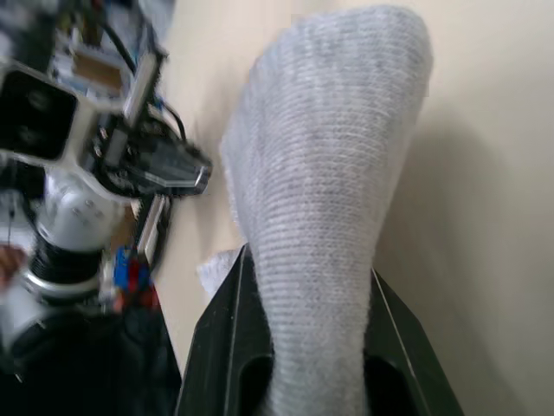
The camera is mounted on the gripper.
foreground pick, the spot at pixel (475, 254) vs the spot at pixel (357, 234)	the spot at pixel (357, 234)
the spot at pixel (415, 87) camera distance	0.060 m
more remote of the spot at pixel (462, 276) and the spot at pixel (209, 314)	the spot at pixel (462, 276)
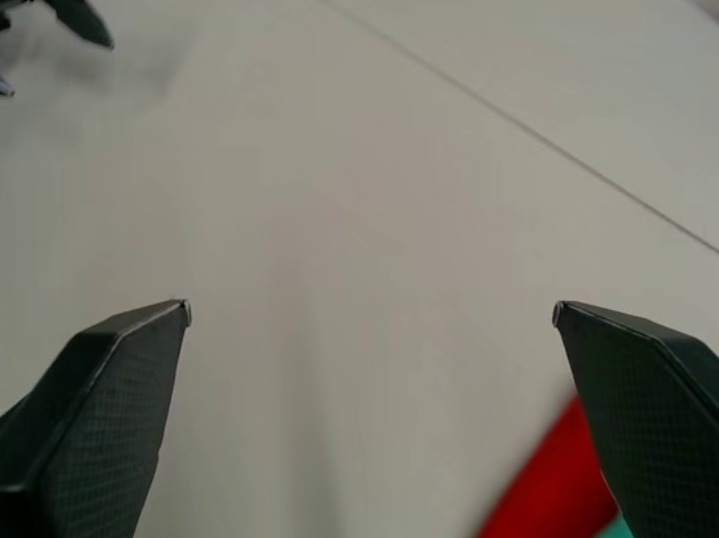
foreground pick, the spot at pixel (616, 485) vs the spot at pixel (620, 211)	the spot at pixel (616, 485)
the spot at pixel (403, 41) camera distance	0.420 m
more remote of the spot at pixel (305, 322) and the spot at pixel (307, 452)	the spot at pixel (305, 322)
